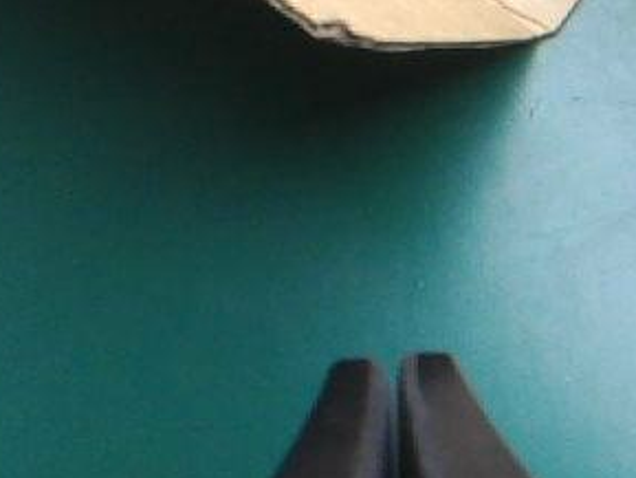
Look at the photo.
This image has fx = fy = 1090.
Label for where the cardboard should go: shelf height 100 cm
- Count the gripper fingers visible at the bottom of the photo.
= There are two gripper fingers.
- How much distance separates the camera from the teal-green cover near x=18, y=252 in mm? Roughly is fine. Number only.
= 230
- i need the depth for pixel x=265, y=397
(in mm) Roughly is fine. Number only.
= 213
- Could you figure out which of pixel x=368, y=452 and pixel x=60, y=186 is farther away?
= pixel x=60, y=186
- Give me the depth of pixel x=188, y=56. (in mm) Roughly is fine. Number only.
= 230
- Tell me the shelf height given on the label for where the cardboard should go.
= The shelf height given is 100 cm.
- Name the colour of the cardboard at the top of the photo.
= The cardboard is light brown.
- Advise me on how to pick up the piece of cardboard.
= Grip it gently by its edge so that it doesn't bend or tear.
